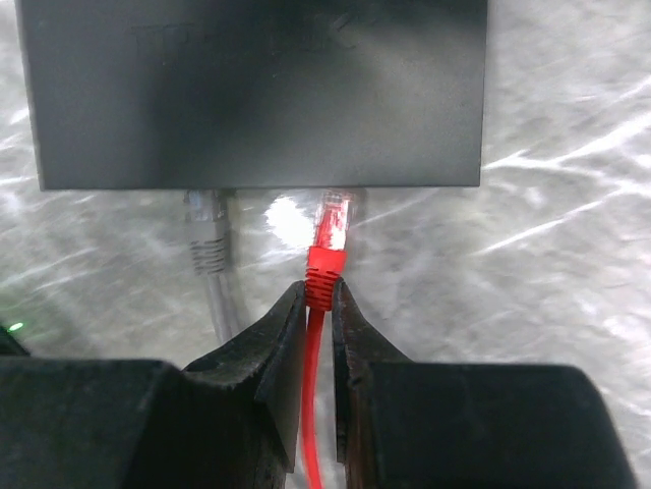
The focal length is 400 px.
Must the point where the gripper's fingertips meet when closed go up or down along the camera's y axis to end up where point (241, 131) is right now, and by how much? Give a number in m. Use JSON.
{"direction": "up", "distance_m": 0.057}

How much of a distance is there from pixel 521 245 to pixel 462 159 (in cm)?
4.8

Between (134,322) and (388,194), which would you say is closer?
(388,194)

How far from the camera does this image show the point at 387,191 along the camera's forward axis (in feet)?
0.52

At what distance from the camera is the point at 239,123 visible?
5.43 inches

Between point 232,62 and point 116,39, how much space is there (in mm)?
43

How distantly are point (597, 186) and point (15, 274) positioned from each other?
0.25 meters

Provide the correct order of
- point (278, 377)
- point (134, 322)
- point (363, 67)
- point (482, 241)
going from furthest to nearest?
point (134, 322), point (482, 241), point (363, 67), point (278, 377)

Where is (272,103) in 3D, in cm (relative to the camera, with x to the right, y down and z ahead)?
(-2.1, -4.7, 13.6)

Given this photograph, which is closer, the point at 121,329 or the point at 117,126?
the point at 117,126

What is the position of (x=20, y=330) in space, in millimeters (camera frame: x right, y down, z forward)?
(-151, 43, 191)

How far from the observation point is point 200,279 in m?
0.17

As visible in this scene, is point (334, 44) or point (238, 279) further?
point (238, 279)

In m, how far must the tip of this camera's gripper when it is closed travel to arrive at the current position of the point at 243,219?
0.05

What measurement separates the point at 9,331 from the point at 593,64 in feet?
0.91

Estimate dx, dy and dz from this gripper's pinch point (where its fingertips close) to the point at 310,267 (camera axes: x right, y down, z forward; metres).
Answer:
(-0.003, -0.010, -0.007)

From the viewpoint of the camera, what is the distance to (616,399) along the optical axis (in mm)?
159

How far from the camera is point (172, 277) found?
0.575 ft

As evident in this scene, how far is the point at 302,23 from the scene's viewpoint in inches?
5.07

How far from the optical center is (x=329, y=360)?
7.8cm

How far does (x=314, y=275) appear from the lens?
5.60 inches

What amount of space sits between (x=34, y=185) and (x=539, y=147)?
212mm

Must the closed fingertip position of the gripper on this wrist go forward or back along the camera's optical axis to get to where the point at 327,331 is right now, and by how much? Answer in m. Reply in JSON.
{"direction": "back", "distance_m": 0.054}

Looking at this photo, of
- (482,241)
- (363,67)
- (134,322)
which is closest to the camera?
(363,67)

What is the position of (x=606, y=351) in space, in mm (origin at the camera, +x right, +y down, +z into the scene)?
(108, 43, 157)

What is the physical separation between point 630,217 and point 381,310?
100 millimetres

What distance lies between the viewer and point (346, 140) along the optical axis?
13.6 cm
